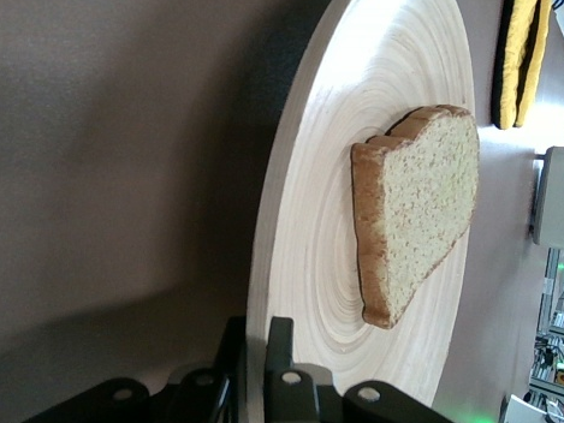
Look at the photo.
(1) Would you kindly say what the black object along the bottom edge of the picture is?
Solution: It is a black gripper with two jaws.
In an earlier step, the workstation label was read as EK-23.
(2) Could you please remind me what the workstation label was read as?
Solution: The workstation label was read as EK-23.
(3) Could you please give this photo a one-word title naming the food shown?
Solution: Bread
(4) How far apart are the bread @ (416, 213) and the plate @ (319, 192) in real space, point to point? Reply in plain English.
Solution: About 8.9 centimetres, straight-line.
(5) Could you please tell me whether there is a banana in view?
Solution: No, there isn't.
